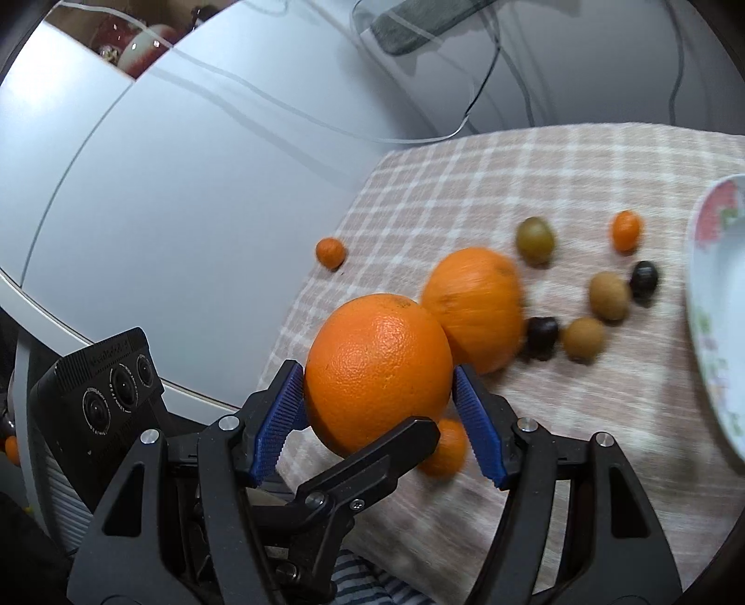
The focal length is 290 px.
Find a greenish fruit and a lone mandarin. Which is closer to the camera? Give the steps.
Greenish fruit: at (536, 239), depth ≈ 16.5 cm
Lone mandarin: at (330, 253), depth ≈ 35.0 cm
Depths: 16.5 < 35.0
Closer: greenish fruit
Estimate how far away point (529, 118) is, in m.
0.366
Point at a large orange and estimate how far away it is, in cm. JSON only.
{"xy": [376, 367], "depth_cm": 10.1}
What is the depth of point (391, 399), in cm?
9.8
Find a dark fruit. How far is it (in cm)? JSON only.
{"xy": [542, 335], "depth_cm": 14.2}
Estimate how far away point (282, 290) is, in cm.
39.4
